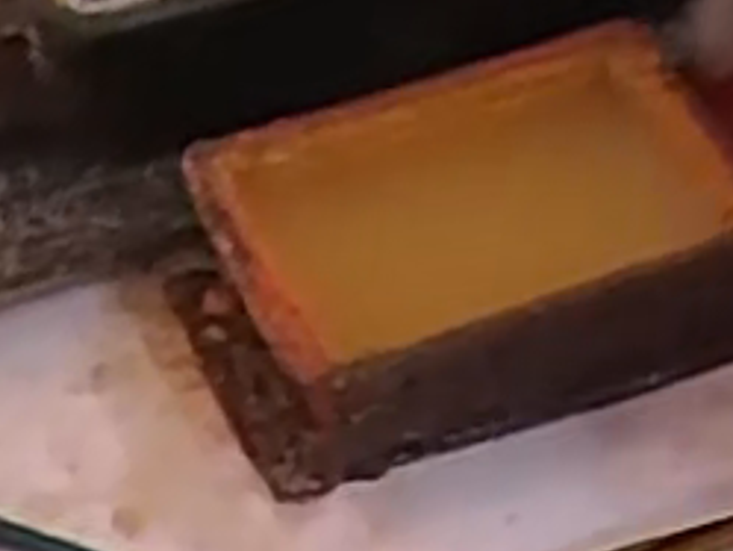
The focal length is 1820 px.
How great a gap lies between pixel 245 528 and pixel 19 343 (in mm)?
131

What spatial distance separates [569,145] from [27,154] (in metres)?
0.24

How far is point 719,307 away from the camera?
67.5cm

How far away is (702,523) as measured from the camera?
2.064ft

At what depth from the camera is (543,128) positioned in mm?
702

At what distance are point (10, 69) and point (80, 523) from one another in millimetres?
193

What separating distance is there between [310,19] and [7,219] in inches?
5.94

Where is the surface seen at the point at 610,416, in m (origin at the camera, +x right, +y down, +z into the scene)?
(0.092, 0.053, 0.684)

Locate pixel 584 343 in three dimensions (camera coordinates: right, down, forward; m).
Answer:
(0.079, 0.025, 0.661)

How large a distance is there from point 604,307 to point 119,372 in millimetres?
192

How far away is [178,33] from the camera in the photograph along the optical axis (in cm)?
72.7

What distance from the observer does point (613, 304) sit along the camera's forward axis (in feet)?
2.15

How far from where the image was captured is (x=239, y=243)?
0.67 m

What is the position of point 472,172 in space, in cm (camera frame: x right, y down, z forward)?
(4.1, -3.9, 69.7)

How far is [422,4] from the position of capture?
2.512ft

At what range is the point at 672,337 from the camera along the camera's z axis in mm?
677

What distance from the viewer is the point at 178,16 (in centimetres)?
72.1

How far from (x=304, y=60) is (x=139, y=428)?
17.7 centimetres
